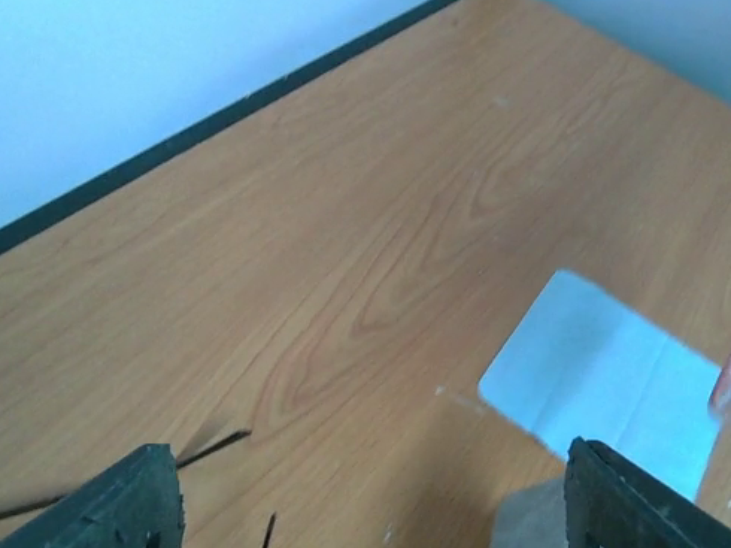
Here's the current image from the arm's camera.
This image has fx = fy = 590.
estimated 3D distance, point (x=197, y=194) to point (x=155, y=115) = 7.9 centimetres
point (x=81, y=150) to point (x=45, y=450) dist = 20.7 centimetres
measured depth of point (x=197, y=194) = 41.5 centimetres
